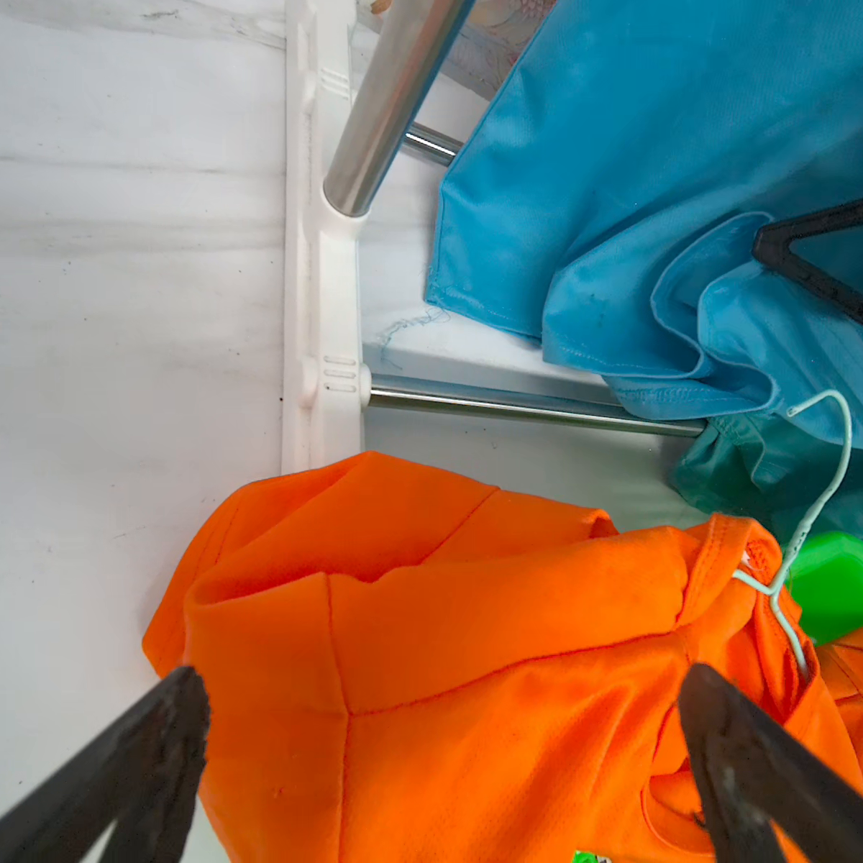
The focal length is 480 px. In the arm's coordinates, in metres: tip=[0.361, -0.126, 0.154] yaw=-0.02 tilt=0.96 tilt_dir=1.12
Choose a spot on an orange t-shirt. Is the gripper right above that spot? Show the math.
Orange t-shirt: at (440, 645)
Going straight down, the gripper lands at: (394, 682)
Gap right in the image ≈ 0.012 m
Gap up in the image ≈ 0.007 m
Image right, in the arm's axes = (cos(yaw), sin(yaw)) = (cos(-0.02), sin(-0.02)) = (1.000, -0.020)
Image up, in the arm's axes = (-sin(yaw), cos(yaw)) = (0.020, 1.000)
Move = gap right · image right + gap up · image up = 0.012 · (1.000, -0.020) + 0.007 · (0.020, 1.000) = (0.012, 0.007) m
New position = tip + move = (0.361, -0.126) + (0.012, 0.007) = (0.373, -0.119) m
Distance to move = √(0.012² + 0.007²) = 0.014 m
Lined up (within 0.02 m)? 0.014 < 0.02, so yes
